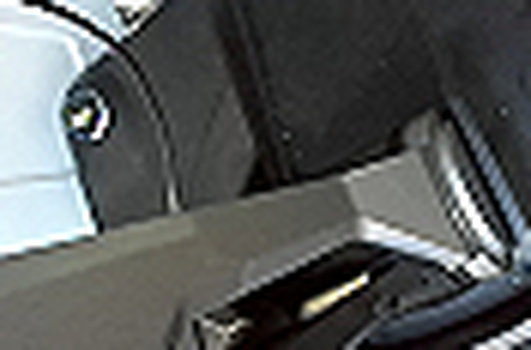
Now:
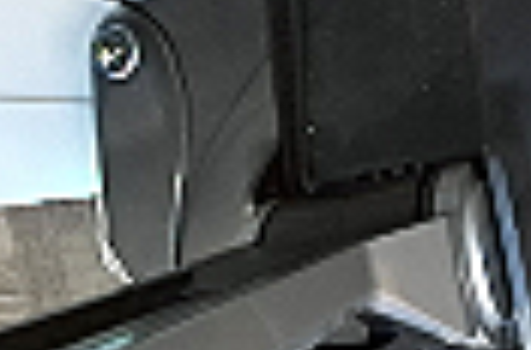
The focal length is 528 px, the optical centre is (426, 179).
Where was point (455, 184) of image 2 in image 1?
[424, 128]
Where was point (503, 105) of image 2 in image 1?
[454, 53]
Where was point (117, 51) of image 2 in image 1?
[87, 114]
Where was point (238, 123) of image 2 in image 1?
[215, 146]
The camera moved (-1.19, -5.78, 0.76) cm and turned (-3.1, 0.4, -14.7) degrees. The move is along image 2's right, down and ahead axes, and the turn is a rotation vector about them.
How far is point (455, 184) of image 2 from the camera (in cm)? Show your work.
Same point in image 1: (424, 128)
Lens distortion: small
With the camera's turn undone = (424, 128) rotated by (3.1, -0.4, 14.7) degrees = (437, 100)
Disparity in y = 100 - 184 = -84 px
Pixels from centre = 100 - 179 = -79 px
Depth = (focal length · move down - pixels from centre · move ahead) / disparity = (528 · (-5.78) - (-79) · 0.76) / (-84) = (-3051.84 - (-60.04)) / (-84) = -2991.8 / (-84) = 35.6 cm
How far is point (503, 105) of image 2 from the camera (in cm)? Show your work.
Same point in image 1: (454, 53)
Lens distortion: small
With the camera's turn undone = (454, 53) rotated by (3.1, -0.4, 14.7) degrees = (486, 34)
Disparity in y = 34 - 105 = -71 px
Pixels from centre = 34 - 179 = -145 px
Depth = (focal length · move down - pixels from centre · move ahead) / disparity = (528 · (-5.78) - (-145) · 0.76) / (-71) = (-3051.84 - (-110.2)) / (-71) = -2941.64 / (-71) = 41.4 cm
